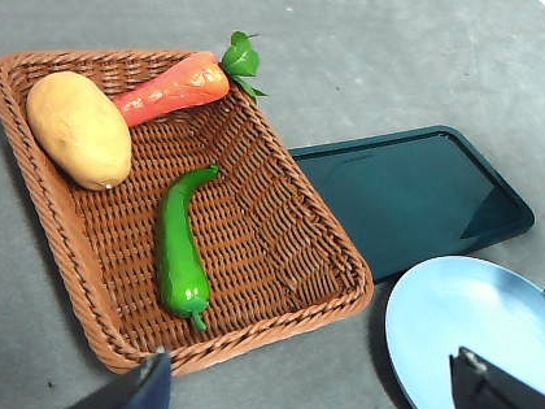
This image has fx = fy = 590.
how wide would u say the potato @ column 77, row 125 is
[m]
0.058 m
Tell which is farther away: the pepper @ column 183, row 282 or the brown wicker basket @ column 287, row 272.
the brown wicker basket
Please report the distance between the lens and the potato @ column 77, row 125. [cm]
41.0 cm
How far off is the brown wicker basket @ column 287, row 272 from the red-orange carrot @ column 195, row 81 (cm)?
17.7 cm
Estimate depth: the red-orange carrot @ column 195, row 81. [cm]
48.7 cm
